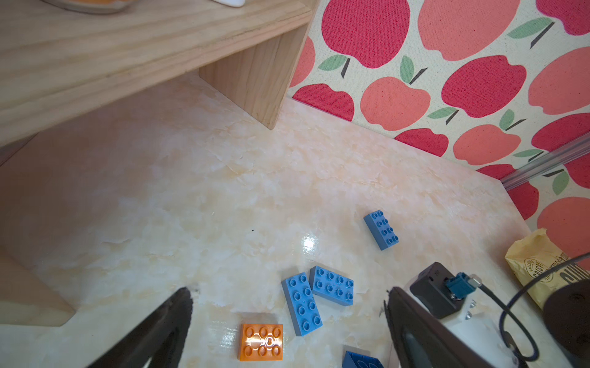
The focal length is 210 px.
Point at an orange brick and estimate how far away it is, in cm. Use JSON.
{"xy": [261, 348], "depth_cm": 22.8}
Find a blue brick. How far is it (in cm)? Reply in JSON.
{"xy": [306, 318], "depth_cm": 26.1}
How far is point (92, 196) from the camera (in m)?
0.268
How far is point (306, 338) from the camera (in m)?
0.267
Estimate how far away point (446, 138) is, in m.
0.632
